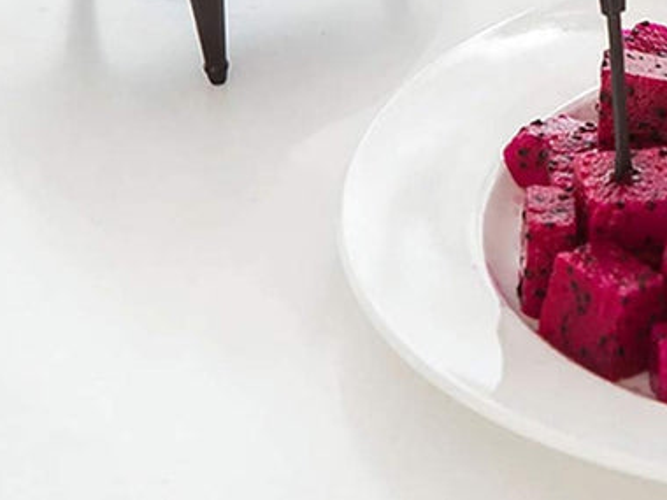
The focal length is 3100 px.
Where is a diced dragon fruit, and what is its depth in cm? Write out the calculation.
Location: (602, 309)
Edge pixels: (585, 244), (620, 378)
Size in the image = sqrt((620 - 585)^2 + (378 - 244)^2) = 138 px
Actual size ≈ 2.1 cm
Depth = focal length * actual size / size in the image = 3100 * 2.1 / 138 = 47.2 cm
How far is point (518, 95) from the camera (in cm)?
54.5
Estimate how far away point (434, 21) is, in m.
0.590
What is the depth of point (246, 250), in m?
0.525
